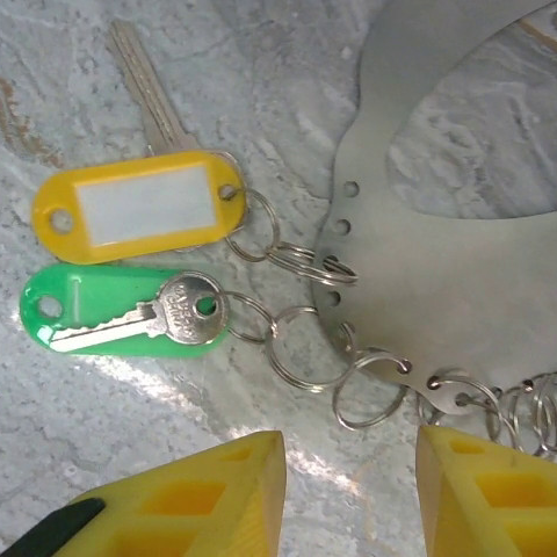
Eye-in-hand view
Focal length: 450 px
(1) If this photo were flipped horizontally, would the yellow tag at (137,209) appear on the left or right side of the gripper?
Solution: right
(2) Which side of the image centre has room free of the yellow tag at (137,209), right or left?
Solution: right
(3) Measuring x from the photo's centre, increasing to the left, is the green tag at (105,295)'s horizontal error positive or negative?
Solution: positive
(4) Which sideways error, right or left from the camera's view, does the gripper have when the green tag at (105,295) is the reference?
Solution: right
